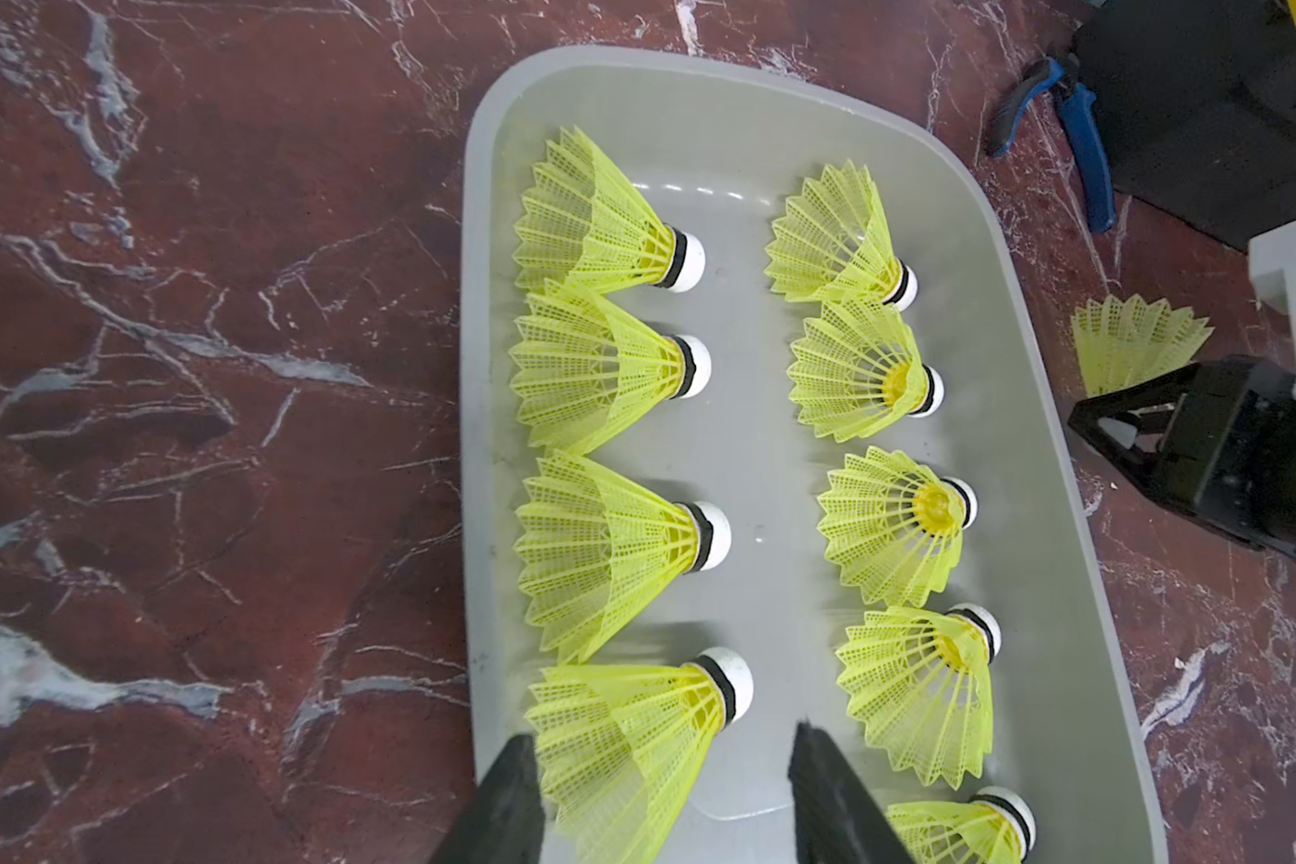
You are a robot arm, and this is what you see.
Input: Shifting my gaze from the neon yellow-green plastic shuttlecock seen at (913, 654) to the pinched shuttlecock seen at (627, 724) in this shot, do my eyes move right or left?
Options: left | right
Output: left
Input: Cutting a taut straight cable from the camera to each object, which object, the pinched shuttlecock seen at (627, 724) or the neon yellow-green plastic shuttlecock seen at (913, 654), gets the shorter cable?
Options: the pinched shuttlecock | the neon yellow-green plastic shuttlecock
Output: the pinched shuttlecock
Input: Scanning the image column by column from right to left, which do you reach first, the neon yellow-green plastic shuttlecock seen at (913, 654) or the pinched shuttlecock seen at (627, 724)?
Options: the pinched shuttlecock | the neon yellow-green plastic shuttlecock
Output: the neon yellow-green plastic shuttlecock
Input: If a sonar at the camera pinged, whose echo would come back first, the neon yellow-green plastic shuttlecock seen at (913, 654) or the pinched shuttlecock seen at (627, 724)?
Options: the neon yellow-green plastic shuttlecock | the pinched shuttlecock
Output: the pinched shuttlecock
